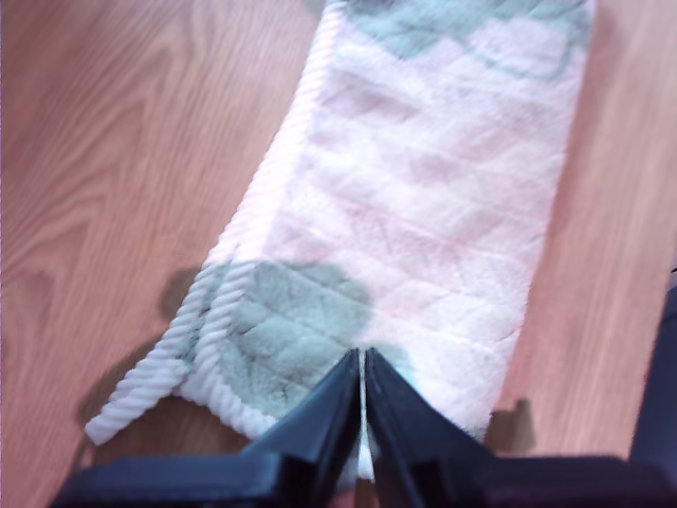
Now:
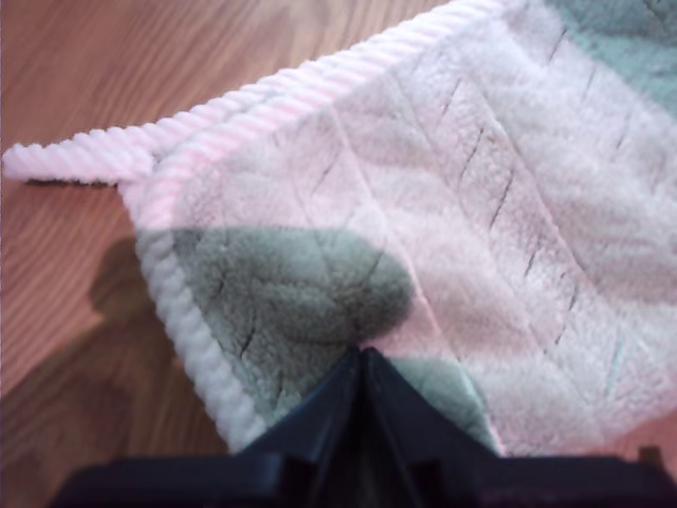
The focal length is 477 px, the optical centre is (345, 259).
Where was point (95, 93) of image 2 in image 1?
[41, 101]
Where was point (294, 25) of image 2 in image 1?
[170, 59]
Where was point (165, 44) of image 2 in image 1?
[87, 70]
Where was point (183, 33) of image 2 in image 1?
[99, 63]
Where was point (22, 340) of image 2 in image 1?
out of view
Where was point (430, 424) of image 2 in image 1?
on the gripper
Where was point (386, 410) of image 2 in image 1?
on the gripper
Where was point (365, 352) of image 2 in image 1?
on the gripper
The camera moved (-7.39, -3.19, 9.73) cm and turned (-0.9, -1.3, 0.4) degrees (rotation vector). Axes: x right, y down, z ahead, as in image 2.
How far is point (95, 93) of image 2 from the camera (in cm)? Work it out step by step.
Same point in image 1: (41, 101)
Lens distortion: small
With the camera's turn undone = (41, 101) rotated by (0.9, 1.3, -0.4) degrees = (53, 97)
Disparity in x = 53 - 95 = -42 px
Pixels from centre = 53 - 345 = -292 px
Depth = (focal length · move right - pixels from centre · move ahead) / disparity = (477 · (-7.39) - (-292) · 9.73) / (-42) = (-3525.03 - (-2841.16)) / (-42) = -683.87 / (-42) = 16.3 cm
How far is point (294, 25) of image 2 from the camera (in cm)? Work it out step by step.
Same point in image 1: (170, 59)
Lens distortion: small
With the camera's turn undone = (170, 59) rotated by (0.9, 1.3, -0.4) degrees = (180, 53)
Disparity in x = 180 - 294 = -114 px
Pixels from centre = 180 - 345 = -165 px
Depth = (focal length · move right - pixels from centre · move ahead) / disparity = (477 · (-7.39) - (-165) · 9.73) / (-114) = (-3525.03 - (-1605.45)) / (-114) = -1919.58 / (-114) = 16.8 cm
